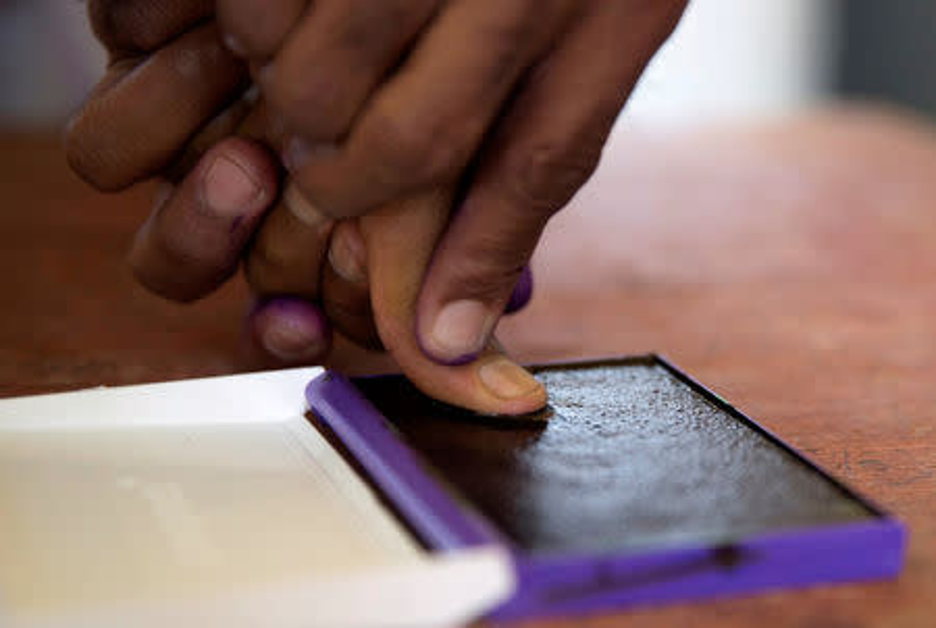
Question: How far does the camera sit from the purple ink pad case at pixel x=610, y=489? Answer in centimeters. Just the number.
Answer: 33.5

